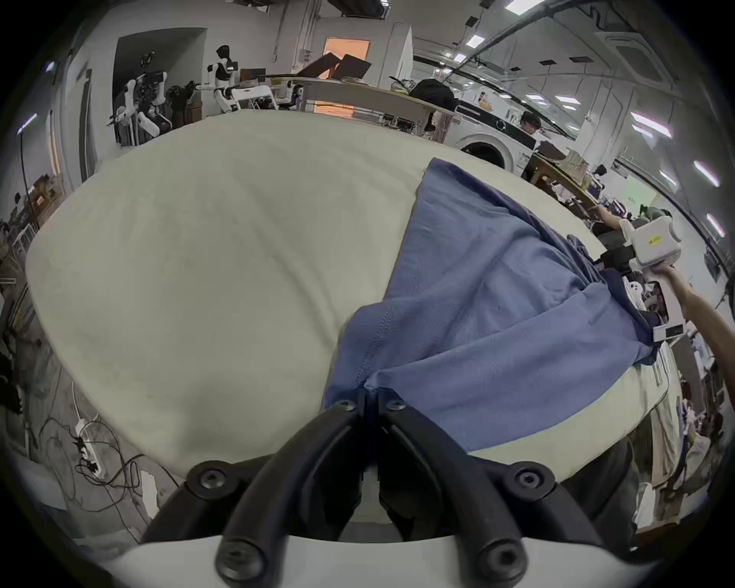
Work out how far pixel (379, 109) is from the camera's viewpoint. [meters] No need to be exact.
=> 0.93m
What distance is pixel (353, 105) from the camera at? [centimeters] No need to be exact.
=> 92cm
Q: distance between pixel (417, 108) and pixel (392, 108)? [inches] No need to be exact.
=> 5in
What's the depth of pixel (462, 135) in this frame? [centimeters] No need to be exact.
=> 101cm
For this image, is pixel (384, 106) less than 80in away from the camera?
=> yep
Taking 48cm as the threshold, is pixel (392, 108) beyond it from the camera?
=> yep
